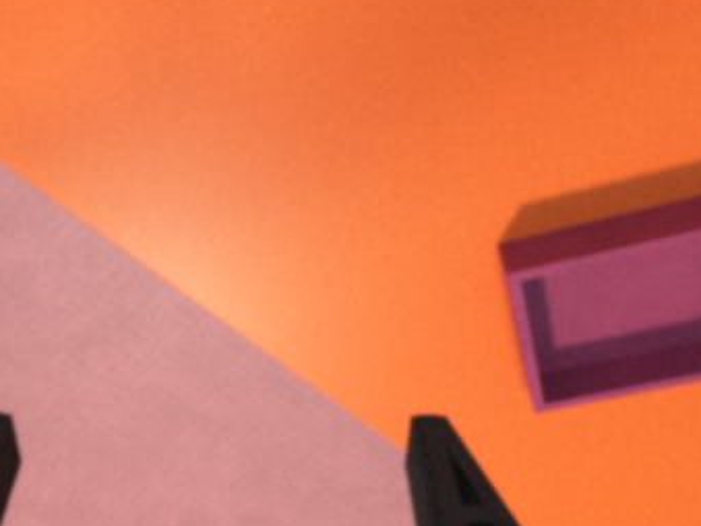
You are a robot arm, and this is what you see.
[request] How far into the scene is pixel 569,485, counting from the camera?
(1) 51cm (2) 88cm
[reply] 1
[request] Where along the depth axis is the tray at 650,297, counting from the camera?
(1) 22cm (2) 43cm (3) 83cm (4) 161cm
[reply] 2
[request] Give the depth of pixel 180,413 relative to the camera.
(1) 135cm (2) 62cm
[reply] 1
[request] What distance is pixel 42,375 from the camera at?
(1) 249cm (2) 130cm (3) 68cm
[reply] 2
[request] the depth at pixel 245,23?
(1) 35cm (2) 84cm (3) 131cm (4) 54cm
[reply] 1
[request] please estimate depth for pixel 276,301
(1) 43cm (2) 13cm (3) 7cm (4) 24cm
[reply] 1
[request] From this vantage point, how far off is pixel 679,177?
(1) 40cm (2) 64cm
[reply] 1
